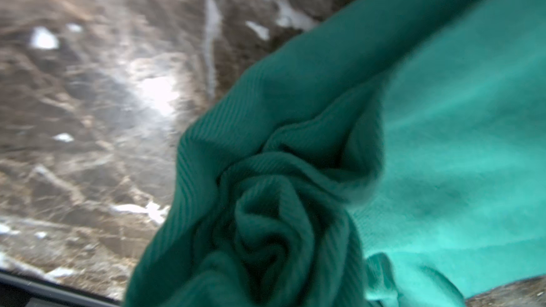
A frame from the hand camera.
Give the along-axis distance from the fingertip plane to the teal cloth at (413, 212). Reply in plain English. The teal cloth at (413, 212) lies ahead of the gripper tips, along the gripper axis, by 22 mm.
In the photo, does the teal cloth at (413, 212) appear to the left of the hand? no
